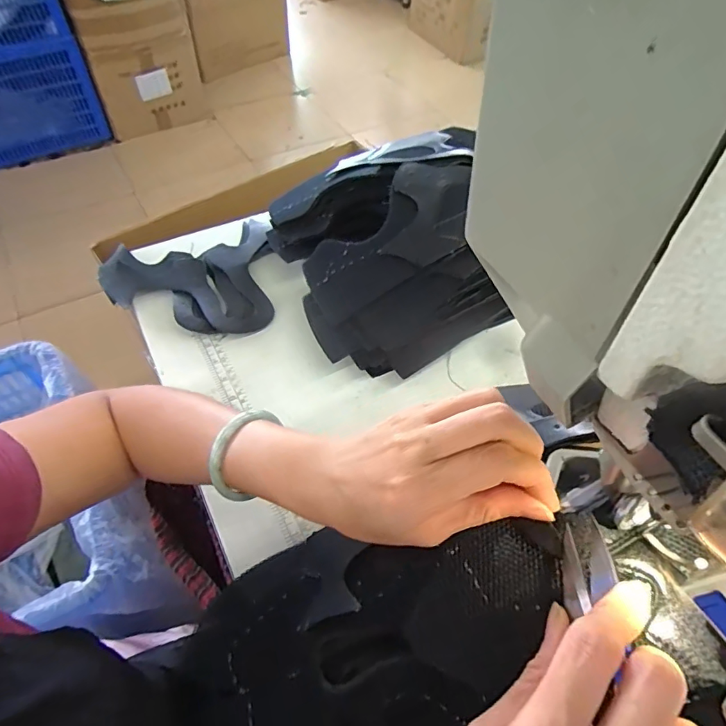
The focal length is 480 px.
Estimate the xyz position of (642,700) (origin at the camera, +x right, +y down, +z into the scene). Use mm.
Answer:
(82, 99, 142)

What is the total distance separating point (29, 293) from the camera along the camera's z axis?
1.770m

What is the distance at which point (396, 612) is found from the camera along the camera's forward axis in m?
0.347

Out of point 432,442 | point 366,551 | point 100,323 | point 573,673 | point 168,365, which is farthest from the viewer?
point 100,323

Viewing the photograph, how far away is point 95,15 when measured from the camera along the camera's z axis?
6.670 ft

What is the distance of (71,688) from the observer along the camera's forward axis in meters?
0.237

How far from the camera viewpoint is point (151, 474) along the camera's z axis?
36.0 centimetres

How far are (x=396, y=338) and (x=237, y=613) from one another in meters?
0.273

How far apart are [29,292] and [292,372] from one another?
1.722 m

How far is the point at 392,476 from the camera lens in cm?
21.4

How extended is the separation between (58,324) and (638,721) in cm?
203.7

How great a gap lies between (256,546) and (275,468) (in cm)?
16.1

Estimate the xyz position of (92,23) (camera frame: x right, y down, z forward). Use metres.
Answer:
(-1.132, -1.422, 2.029)

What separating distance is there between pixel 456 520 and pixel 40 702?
204 millimetres

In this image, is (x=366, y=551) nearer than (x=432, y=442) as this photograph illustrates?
No

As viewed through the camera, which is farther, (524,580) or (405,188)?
(405,188)

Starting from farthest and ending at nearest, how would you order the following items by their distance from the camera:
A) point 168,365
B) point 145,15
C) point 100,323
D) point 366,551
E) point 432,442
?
point 145,15, point 100,323, point 168,365, point 366,551, point 432,442

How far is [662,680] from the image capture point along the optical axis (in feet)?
0.474

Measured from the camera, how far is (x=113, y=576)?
0.557 metres

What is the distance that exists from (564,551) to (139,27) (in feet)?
8.898

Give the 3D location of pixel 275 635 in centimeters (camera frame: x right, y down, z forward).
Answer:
(-6.3, 19.5, 34.6)

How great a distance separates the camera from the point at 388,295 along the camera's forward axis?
479 mm

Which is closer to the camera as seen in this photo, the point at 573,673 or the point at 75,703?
the point at 573,673
